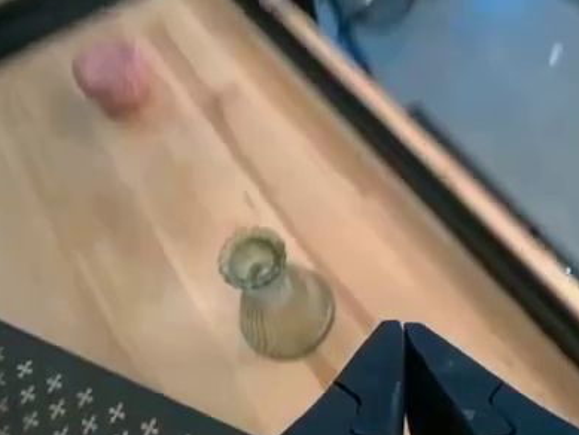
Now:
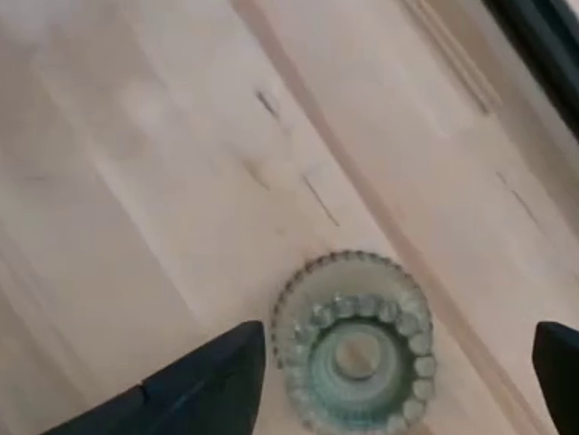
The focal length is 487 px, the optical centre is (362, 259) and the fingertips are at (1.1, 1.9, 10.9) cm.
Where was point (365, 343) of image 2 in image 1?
[260, 254]
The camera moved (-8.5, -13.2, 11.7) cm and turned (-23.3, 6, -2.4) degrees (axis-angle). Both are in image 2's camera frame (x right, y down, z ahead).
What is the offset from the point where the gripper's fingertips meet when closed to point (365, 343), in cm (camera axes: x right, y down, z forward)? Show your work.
In image 1: (260, 254)
Lens distortion: small
With the camera's turn undone = (260, 254) rotated by (23.3, -6, 2.4) degrees = (197, 33)
Shift in y = 33 - 343 = -310 px
Pixels from centre = 33 - 259 = -226 px
Depth = (focal length * move down - pixels from centre * move ahead) / shift = (487 * (-13.2) - (-226) * 11.7) / (-310) = (-6428.4 - (-2644.2)) / (-310) = -3784.2 / (-310) = 12.2 cm
Right of the camera = (x - centre x) * depth / focal length = (365 - 362) * 12.2 / 487 = 0.1 cm
Down from the camera = (y - centre y) * depth / focal length = (343 - 259) * 12.2 / 487 = 2.1 cm
Offset = (right, down, depth) - fingertips = (0.1, 2.1, 12.2) - (1.1, 1.9, 10.9) = (-1.0, 0.2, 1.3) cm
Between the fingers? maybe
